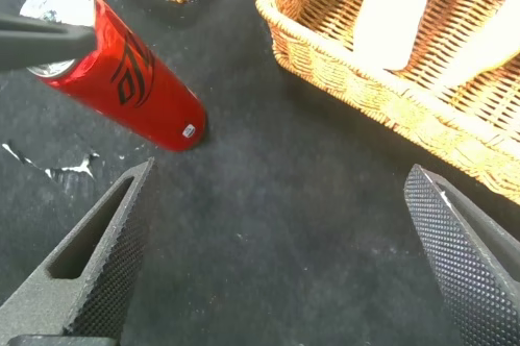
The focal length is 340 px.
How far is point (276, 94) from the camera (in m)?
0.30
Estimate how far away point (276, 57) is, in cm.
30.0
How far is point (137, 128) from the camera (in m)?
0.25
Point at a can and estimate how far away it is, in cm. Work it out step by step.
Location: (119, 79)
Edges: (92, 108), (132, 33)
Size in pixels = √((132 - 92)² + (108 - 33)²) = 85 px
Actual size ≈ 5.1 cm
Depth = focal length · actual size / size in pixels = 340 · 5.1 / 85 = 20.4 cm
